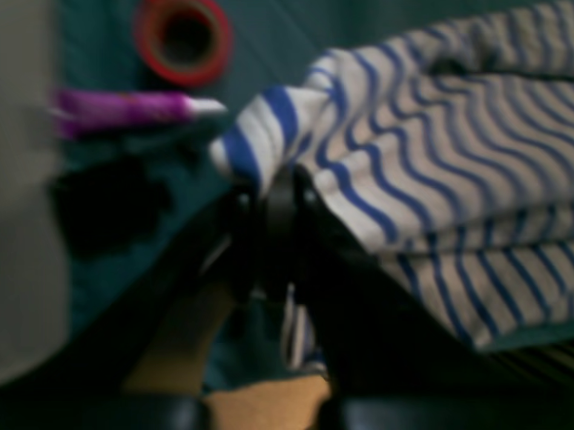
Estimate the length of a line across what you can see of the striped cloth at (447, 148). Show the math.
True size ≈ 19.6 cm
Edges: (418, 29), (495, 339)
Apparent size = √((495 - 418)² + (339 - 29)²) = 319 px
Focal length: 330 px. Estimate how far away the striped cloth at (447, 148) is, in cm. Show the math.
Depth = focal length · true size / apparent size = 330 · 19.6 / 319 = 20.3 cm
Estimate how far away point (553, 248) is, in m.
0.219
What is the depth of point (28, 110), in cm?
17.5
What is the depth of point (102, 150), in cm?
18.1
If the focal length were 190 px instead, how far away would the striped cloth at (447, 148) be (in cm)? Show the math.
Depth = focal length · true size / apparent size = 190 · 19.6 / 319 = 11.7 cm
